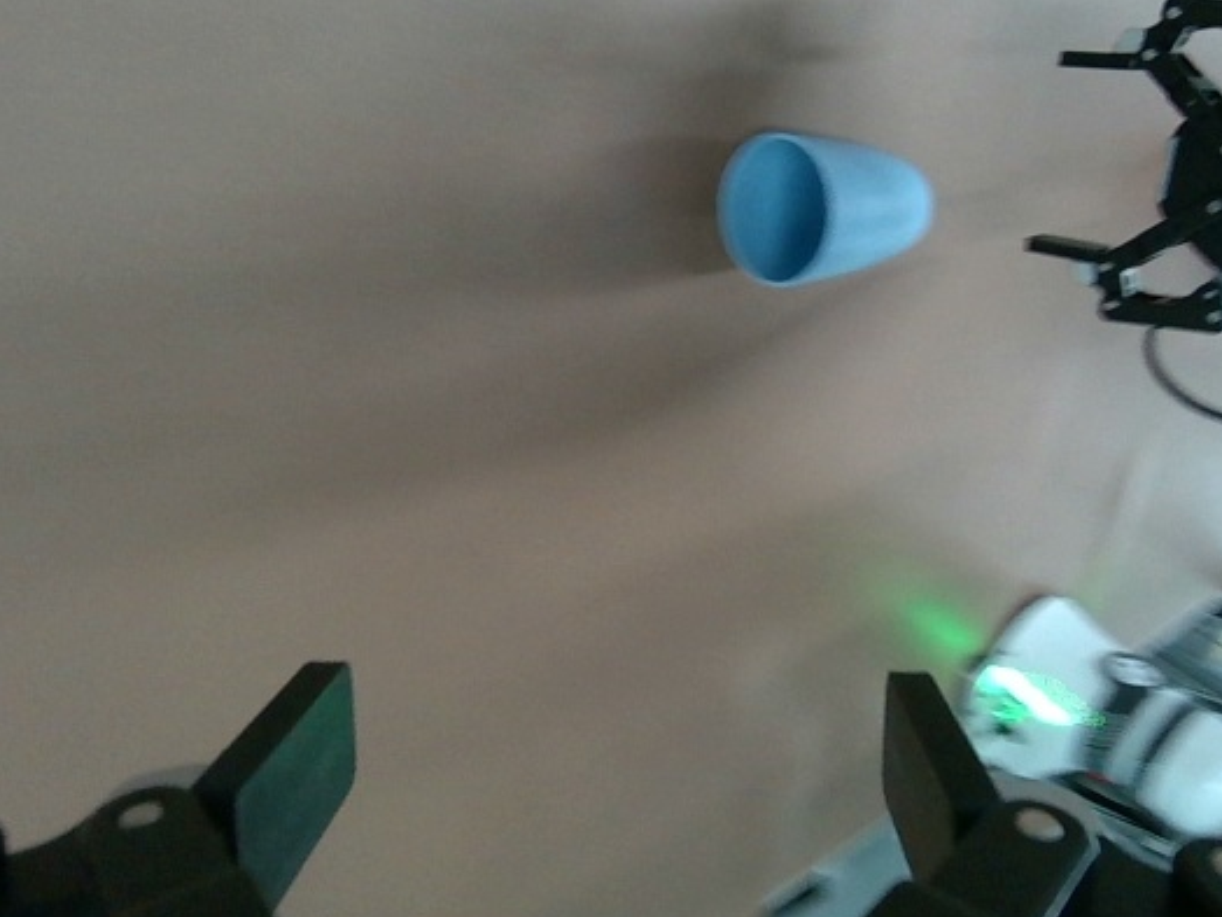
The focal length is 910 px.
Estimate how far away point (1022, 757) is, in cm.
93.0
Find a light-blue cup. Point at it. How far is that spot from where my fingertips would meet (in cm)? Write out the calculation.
Where the fingertips would meet: at (619, 720), depth: about 16.4 cm
Light-blue cup: at (868, 204), depth: about 46.2 cm
Forward = object depth - fingertip depth = 46.2 - 16.4 = 29.8 cm
Right of the fingertips: about 10.9 cm
Down from the fingertips: about -15.1 cm
Distance = sqrt(forward^2 + right^2 + down^2) = sqrt(29.8^2 + 10.9^2 + (-15.1)^2) = 35.1 cm
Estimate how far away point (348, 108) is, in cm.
36.1
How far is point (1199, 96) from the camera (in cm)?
40.8
